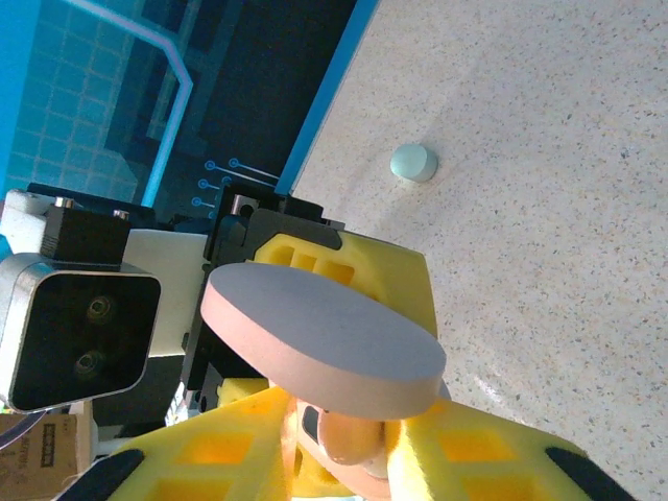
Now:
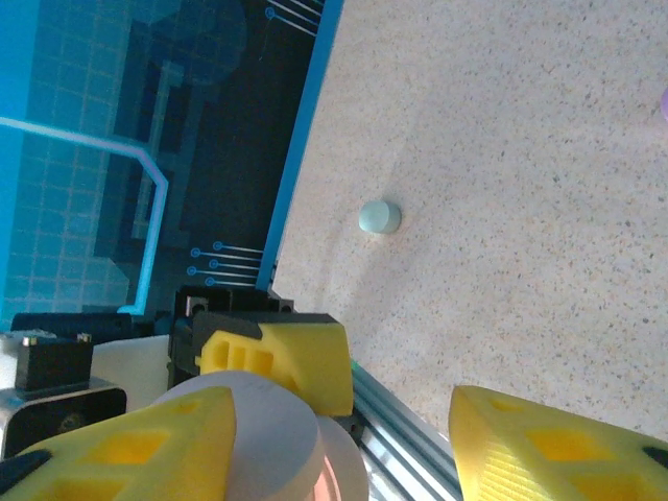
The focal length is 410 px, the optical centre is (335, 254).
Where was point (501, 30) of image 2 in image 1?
out of view
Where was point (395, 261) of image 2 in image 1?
[420, 212]
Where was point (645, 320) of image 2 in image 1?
out of view
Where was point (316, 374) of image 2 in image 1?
moved
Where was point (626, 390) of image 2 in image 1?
[643, 388]
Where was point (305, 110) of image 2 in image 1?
[351, 32]
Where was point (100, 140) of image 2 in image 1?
[126, 20]
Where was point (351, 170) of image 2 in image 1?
[391, 107]
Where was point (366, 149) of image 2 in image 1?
[413, 87]
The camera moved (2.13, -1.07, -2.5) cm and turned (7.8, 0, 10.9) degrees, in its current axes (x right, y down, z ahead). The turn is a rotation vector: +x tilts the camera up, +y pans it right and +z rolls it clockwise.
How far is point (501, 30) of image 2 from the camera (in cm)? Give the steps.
In image 1: out of view, so can't triangulate
Depth by eye ~ 42.7 cm
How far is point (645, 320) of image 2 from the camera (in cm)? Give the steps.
In image 1: out of view, so can't triangulate
Depth by eye ~ 29.7 cm
